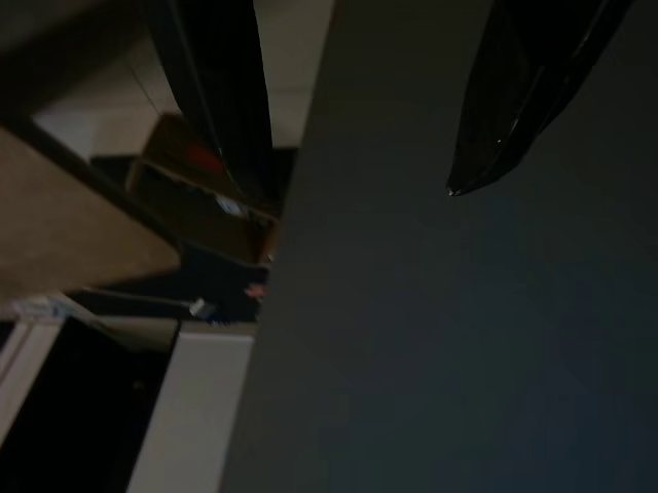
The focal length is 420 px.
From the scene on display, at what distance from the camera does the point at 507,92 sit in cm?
7.7

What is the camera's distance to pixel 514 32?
0.236 feet

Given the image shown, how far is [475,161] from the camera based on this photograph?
0.311ft

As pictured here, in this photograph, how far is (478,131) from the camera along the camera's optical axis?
0.09m

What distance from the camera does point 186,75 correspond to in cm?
6.7

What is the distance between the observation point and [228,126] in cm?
7.5

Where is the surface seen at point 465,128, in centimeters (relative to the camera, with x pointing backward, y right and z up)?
(-9.9, 3.2, 2.7)

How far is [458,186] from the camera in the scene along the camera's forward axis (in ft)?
0.35

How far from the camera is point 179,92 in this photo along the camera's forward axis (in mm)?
73

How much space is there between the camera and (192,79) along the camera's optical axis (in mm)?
67
